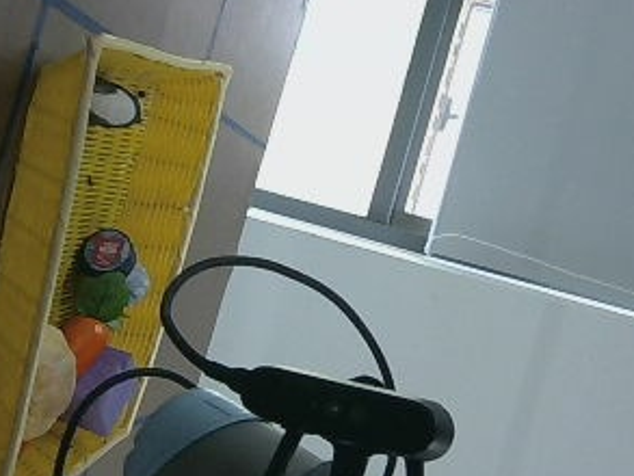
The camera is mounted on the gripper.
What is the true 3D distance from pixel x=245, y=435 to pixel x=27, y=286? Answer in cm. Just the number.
24.1
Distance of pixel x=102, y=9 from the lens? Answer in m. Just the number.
0.729
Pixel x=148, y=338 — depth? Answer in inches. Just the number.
34.8
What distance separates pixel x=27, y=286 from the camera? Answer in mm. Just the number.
661
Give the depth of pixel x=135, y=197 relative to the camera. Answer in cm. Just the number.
84.9
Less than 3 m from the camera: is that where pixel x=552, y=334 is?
yes
